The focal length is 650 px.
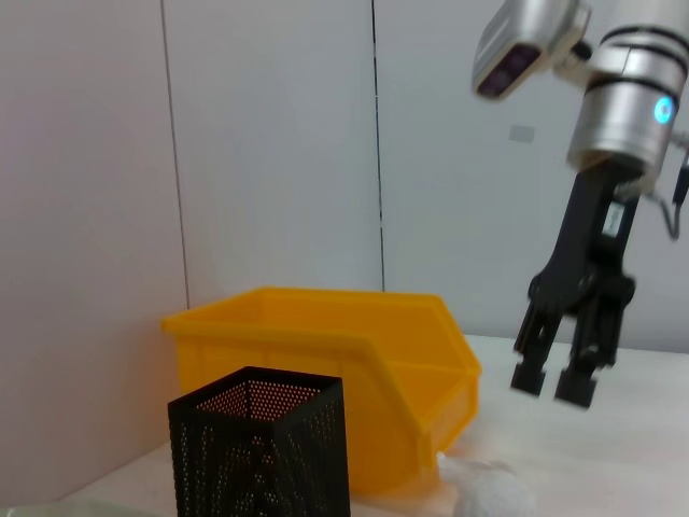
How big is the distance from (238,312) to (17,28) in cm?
28.0

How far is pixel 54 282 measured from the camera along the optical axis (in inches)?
18.48

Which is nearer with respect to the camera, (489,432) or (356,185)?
(489,432)

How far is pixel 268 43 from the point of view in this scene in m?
0.689

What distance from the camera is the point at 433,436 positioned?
1.447ft

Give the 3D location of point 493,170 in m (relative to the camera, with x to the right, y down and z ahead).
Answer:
(0.203, -0.118, 0.854)

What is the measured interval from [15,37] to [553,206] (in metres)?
0.626

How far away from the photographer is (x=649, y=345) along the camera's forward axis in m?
0.798

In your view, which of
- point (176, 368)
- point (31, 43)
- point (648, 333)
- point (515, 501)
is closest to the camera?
point (515, 501)

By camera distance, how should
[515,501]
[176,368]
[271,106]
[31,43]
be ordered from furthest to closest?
1. [271,106]
2. [176,368]
3. [31,43]
4. [515,501]

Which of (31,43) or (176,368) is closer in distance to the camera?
(31,43)

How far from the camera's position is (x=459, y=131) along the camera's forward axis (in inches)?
34.16

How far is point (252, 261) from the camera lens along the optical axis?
67.7 centimetres

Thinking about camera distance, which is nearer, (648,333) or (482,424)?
(482,424)

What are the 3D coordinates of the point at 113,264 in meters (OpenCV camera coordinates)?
(-0.175, 0.002, 0.516)

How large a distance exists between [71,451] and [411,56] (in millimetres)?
643

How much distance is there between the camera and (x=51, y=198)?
465mm

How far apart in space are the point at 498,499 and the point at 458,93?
0.604 m

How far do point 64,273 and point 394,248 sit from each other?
536 mm

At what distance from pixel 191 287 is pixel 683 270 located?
565mm

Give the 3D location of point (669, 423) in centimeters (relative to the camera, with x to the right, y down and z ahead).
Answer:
(28.1, 13.8, 56.3)

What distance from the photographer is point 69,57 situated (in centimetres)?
47.4

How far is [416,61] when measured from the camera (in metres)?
0.879
